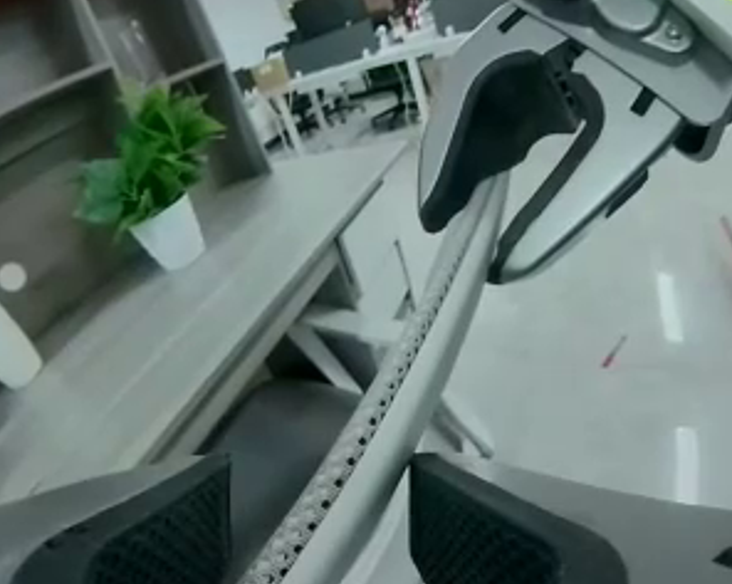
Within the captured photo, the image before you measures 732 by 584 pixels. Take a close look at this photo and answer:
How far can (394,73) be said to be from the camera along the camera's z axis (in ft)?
10.520

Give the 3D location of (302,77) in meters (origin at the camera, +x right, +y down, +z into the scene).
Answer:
(-0.467, -1.718, 2.698)

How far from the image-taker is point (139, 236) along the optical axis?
1.624ft

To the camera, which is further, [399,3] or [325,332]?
[399,3]

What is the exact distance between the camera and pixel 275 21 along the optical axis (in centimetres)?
416.7

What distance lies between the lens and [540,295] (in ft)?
4.208

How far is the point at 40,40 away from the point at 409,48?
7.693 feet

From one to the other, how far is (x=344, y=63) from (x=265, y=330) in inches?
107.88

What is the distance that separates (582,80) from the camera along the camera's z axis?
0.134 meters

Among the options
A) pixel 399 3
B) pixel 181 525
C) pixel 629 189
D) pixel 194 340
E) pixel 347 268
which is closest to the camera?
pixel 181 525

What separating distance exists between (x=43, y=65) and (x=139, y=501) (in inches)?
30.94

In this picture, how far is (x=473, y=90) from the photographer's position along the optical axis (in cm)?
16.5

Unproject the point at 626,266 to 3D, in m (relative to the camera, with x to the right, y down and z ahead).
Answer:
(0.957, -0.087, 1.257)

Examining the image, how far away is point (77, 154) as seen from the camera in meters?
0.538

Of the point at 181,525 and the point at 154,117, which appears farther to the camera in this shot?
the point at 154,117

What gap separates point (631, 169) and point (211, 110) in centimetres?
85.6

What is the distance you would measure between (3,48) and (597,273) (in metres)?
1.732

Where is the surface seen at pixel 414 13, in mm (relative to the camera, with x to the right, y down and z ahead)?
(394, -1942, 2267)

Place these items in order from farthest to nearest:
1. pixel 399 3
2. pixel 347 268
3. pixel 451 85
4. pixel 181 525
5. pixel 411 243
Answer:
pixel 399 3 > pixel 411 243 > pixel 347 268 > pixel 451 85 > pixel 181 525

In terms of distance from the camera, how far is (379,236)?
2.325ft

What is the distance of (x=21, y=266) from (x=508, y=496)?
0.744 m

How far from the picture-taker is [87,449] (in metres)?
0.288

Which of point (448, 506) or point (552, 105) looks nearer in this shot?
point (448, 506)
